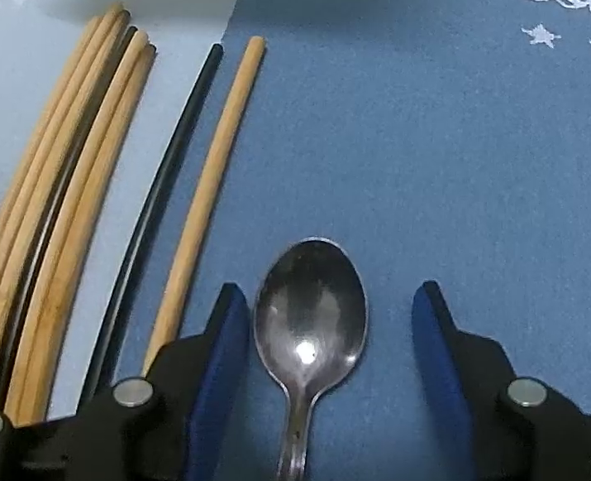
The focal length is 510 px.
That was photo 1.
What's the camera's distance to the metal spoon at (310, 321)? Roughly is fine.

The depth is 5 inches.

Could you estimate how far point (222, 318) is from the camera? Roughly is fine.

Looks like 4 inches.

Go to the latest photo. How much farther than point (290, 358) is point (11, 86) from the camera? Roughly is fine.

By about 2 inches.

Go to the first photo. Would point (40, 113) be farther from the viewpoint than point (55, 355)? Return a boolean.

true

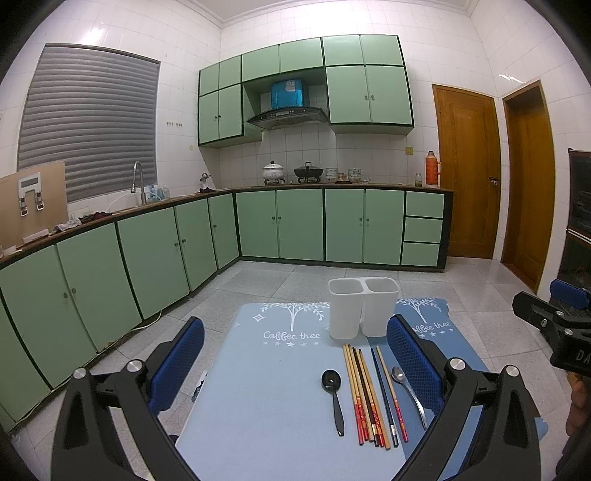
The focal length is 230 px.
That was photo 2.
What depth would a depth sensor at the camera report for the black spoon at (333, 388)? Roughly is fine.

It's roughly 13 inches from the lens.

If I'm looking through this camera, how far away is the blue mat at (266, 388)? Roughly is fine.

It's roughly 14 inches from the lens.

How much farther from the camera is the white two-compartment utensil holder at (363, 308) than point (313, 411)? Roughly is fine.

Looks like 6 inches.

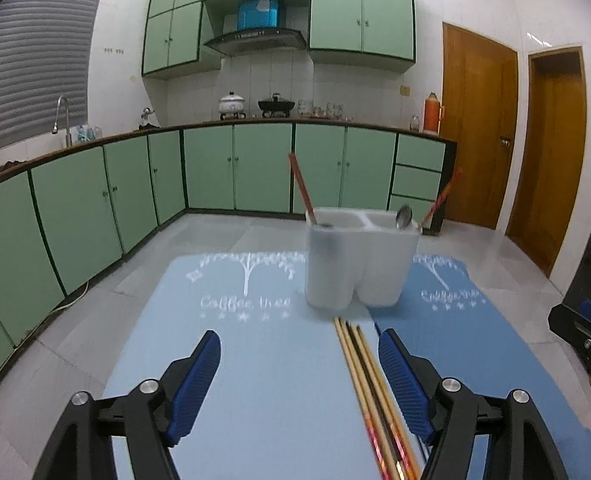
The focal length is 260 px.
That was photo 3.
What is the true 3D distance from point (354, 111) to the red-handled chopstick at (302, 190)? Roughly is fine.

Approximately 86 inches.

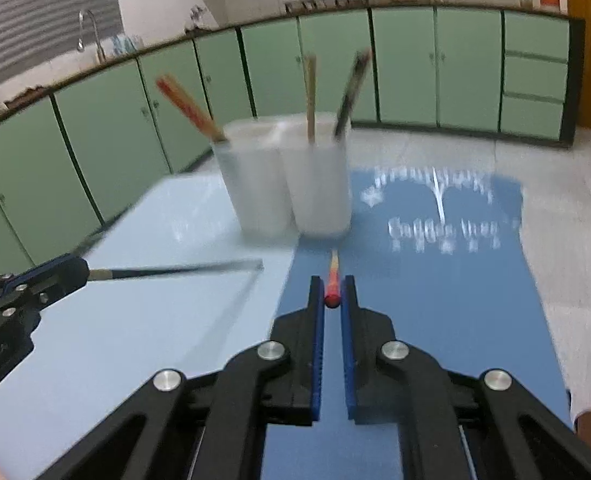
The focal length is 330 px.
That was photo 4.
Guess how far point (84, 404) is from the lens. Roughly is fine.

Around 10 inches.

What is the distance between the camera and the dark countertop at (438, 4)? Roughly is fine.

49 inches or so.

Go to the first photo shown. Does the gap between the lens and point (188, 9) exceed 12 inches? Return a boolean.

false

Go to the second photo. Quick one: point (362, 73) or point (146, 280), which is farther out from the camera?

That's point (362, 73).

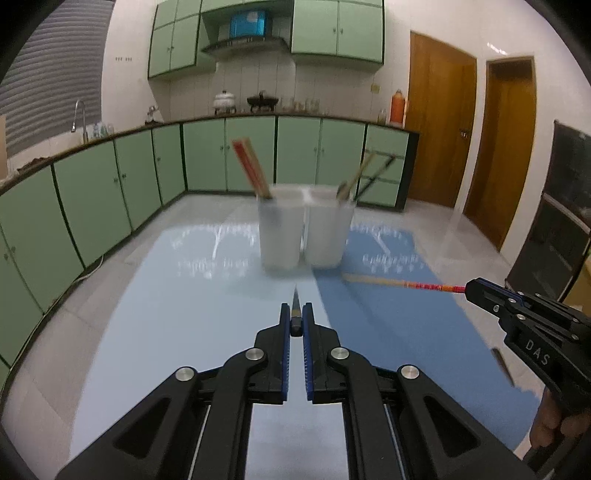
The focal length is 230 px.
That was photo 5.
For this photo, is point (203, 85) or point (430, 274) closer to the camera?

The closer one is point (430, 274).

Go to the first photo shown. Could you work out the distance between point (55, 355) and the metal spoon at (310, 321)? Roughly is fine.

I get 3 inches.

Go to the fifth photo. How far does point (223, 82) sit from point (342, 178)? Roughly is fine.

67 inches or so.

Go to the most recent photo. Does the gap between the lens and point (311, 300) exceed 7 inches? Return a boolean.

true

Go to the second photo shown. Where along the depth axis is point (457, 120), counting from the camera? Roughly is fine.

68 inches from the camera.

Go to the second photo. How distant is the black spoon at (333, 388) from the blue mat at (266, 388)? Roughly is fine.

Approximately 5 inches.

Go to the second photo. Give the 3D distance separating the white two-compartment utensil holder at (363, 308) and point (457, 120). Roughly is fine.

Best guess: 103 inches.

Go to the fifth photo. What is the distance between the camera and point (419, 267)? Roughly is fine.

It's roughly 16 inches from the lens.

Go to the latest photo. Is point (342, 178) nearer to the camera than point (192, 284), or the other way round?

Point (192, 284), it seems.

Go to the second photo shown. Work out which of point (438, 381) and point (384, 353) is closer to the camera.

It looks like point (438, 381) is nearer.

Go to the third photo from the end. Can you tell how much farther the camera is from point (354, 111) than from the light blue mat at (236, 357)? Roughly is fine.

72 inches.

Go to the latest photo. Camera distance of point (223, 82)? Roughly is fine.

73 inches, roughly.

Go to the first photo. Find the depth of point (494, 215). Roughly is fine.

Looks like 5 inches.

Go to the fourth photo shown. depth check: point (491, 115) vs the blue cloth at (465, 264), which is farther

Point (491, 115), it's more distant.

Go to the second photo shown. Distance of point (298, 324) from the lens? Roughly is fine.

Close to 21 inches.

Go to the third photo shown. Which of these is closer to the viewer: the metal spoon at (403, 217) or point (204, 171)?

I'd say the metal spoon at (403, 217).

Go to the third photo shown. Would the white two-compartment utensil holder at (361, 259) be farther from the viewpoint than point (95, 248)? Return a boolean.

false

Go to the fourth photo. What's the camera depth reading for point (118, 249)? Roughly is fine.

Maybe 17 inches.

